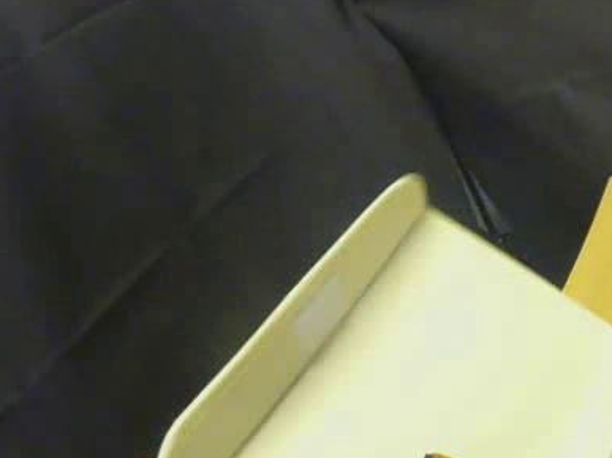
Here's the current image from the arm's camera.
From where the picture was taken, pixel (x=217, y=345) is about 0.68 m away.
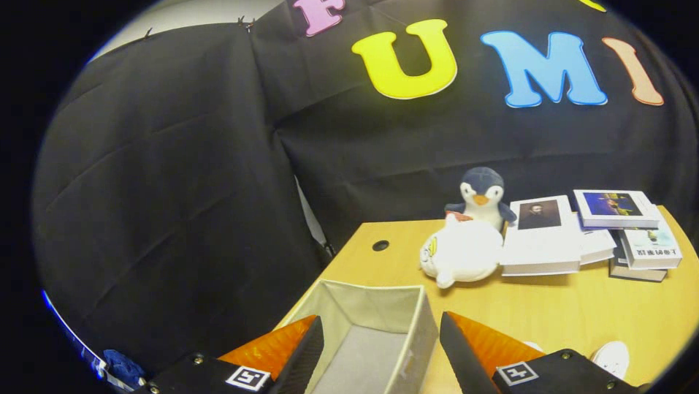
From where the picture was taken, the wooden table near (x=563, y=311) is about 0.25 m away.
